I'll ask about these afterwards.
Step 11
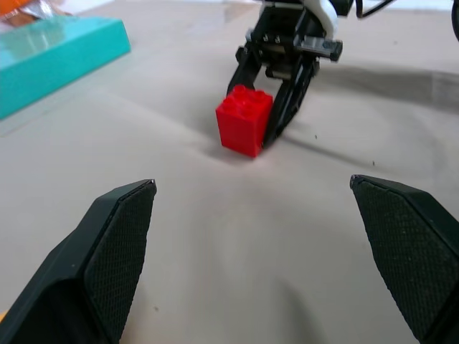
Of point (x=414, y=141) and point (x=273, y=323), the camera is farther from point (x=414, y=141).
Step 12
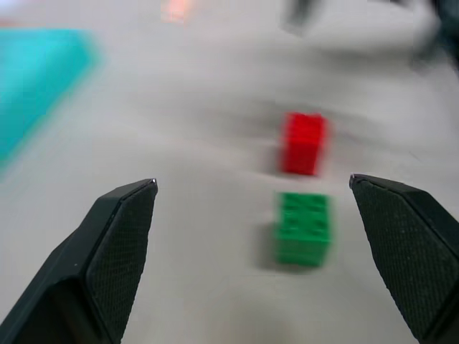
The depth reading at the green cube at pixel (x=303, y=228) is 6.1 inches.
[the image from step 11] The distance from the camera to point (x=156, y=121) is 11.0 inches.
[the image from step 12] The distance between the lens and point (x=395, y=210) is 3.0 inches.
